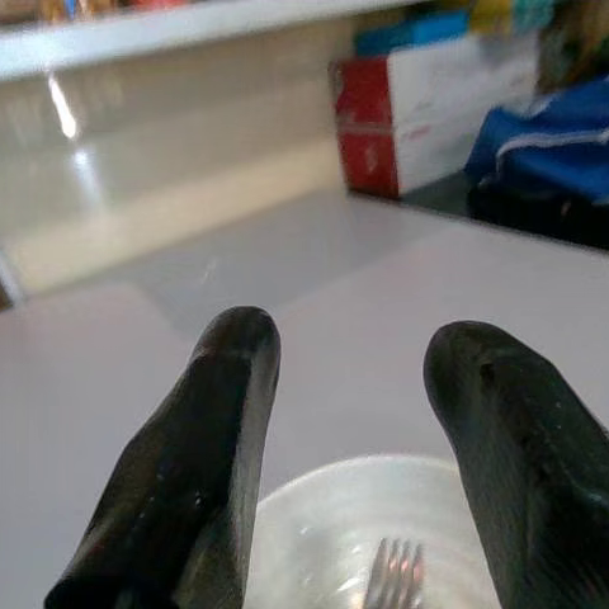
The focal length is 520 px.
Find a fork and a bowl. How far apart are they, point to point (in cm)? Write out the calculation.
Fork: at (397, 570), depth ≈ 23.1 cm
Bowl: at (321, 527), depth ≈ 24.2 cm
Difference across the image ≈ 3.7 cm
Depth difference = 24.2 − 23.1 = 1.1 cm
Straight-line distance = √(difference across the image² + depth difference²) = √(3.7² + 1.1²) = 3.9 cm
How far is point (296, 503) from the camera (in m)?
0.243
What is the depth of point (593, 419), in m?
0.069
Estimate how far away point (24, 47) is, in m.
0.485
